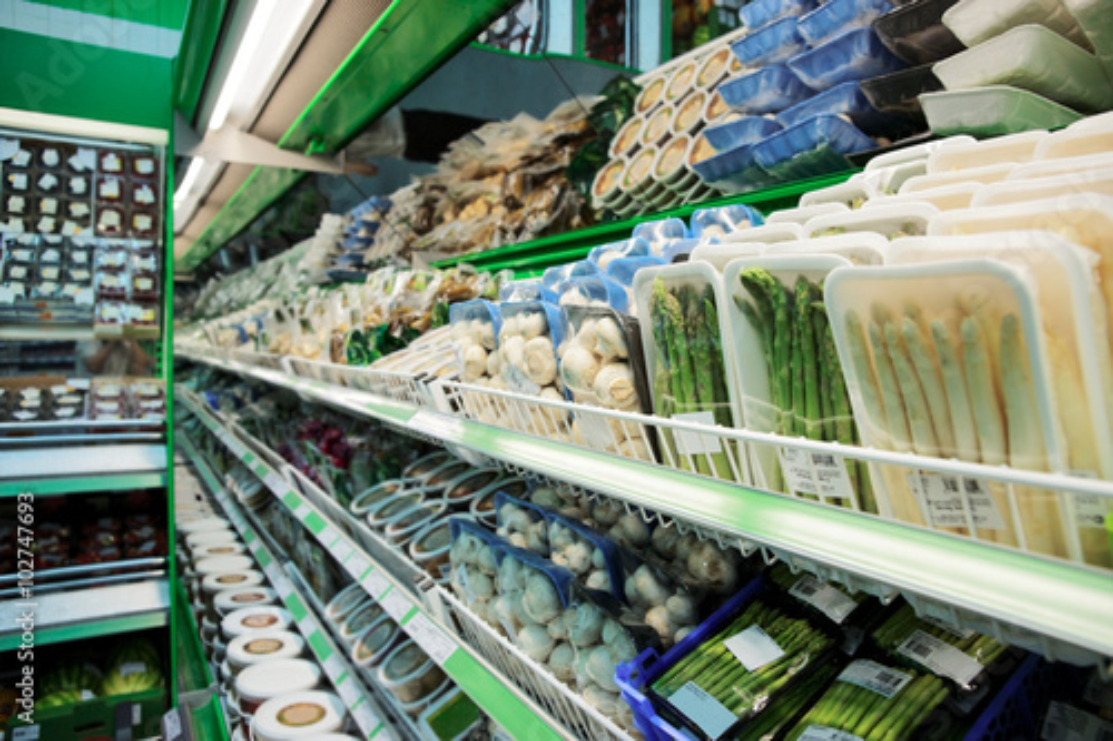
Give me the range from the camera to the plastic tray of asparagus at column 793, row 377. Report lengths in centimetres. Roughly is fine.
~84 cm.
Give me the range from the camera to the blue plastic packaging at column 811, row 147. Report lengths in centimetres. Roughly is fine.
~138 cm.
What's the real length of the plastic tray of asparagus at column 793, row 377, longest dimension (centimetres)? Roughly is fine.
~21 cm.
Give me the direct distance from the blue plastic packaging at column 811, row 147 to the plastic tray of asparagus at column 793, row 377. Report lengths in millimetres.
~650 mm.
